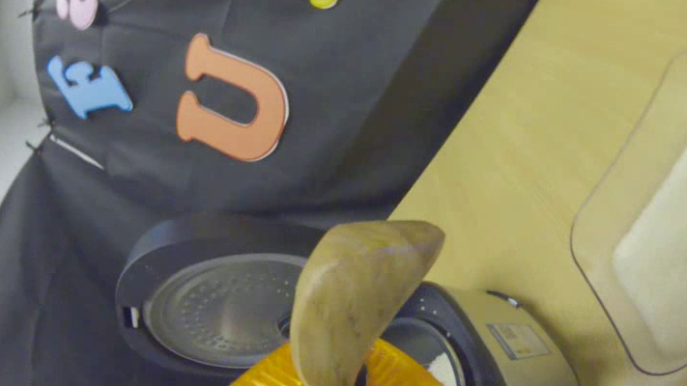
How far away from the viewer does the surface at (311, 37) sit (mm)? Just the number.
Answer:
544
What is the distance between the camera and the surface at (250, 138) (mm)? Just the number.
Answer:
717
distance from camera to the surface at (349, 323) (mm)? Just the number.
Answer:
79
